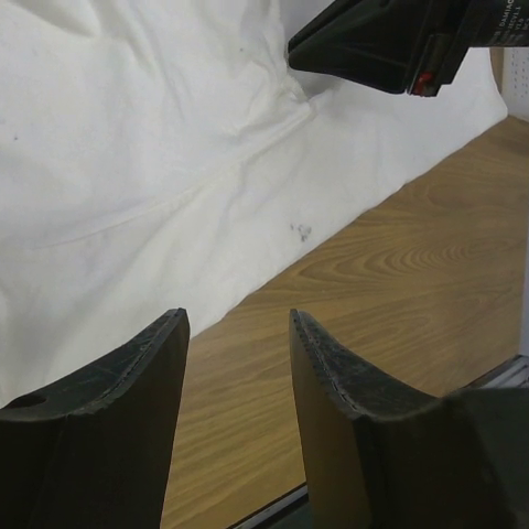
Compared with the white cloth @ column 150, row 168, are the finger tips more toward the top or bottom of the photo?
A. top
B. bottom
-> B
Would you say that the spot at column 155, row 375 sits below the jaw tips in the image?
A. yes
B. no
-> A
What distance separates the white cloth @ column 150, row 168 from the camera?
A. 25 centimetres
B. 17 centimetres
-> A
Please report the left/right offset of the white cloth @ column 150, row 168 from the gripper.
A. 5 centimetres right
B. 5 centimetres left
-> B
